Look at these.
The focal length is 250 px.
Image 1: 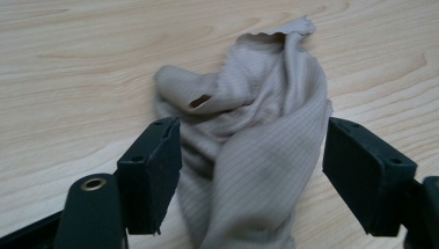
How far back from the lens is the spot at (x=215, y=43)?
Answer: about 0.220 m
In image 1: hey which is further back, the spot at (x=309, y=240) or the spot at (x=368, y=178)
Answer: the spot at (x=309, y=240)
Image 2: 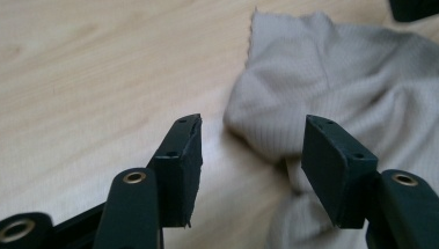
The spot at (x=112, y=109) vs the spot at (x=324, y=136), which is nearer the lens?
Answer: the spot at (x=324, y=136)
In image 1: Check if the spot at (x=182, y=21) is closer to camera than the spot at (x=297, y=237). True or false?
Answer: false
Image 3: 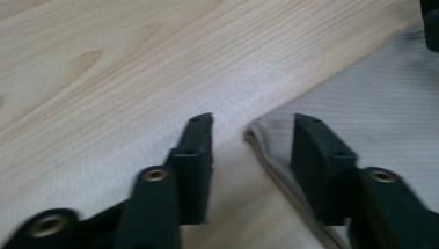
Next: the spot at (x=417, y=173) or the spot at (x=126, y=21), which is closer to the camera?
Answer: the spot at (x=417, y=173)
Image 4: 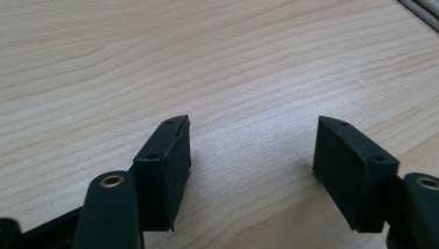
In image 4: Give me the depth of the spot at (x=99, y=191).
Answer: about 0.063 m
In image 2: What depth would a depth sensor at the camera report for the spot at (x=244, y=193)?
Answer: about 0.134 m
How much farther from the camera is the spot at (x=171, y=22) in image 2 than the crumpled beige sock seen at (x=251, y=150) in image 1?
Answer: 0.084 m
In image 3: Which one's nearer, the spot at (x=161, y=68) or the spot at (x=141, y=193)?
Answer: the spot at (x=141, y=193)
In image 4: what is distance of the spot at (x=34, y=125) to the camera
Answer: about 0.120 m
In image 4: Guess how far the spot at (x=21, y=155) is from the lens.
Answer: about 0.112 m
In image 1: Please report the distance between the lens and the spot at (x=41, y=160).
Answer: about 0.148 m
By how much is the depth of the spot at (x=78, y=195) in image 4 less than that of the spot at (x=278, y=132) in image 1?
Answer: 0.021 m
